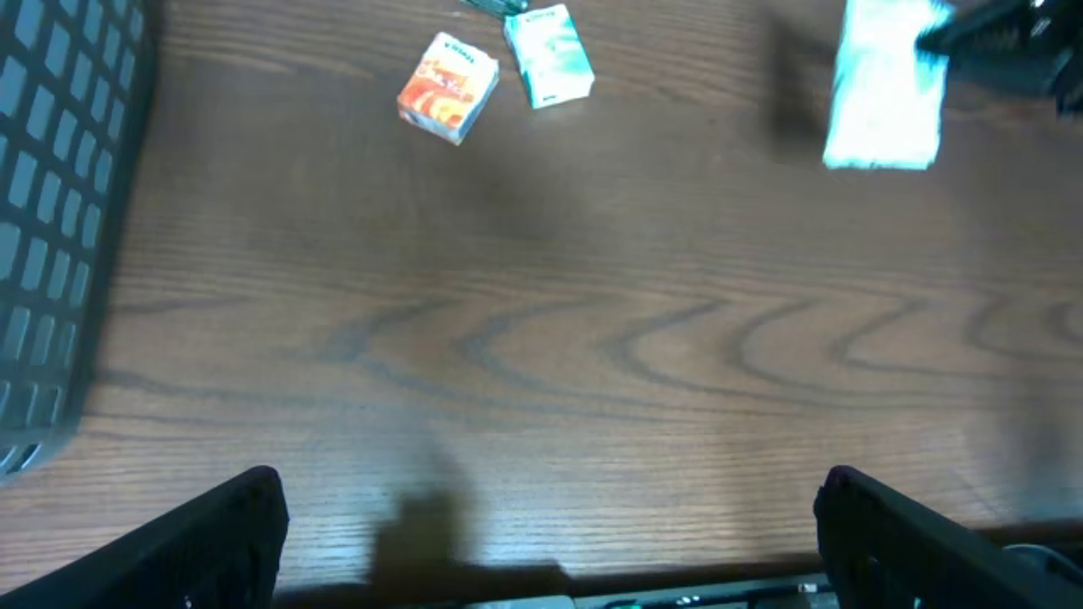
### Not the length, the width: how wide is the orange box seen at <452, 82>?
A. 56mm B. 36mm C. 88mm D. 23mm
A

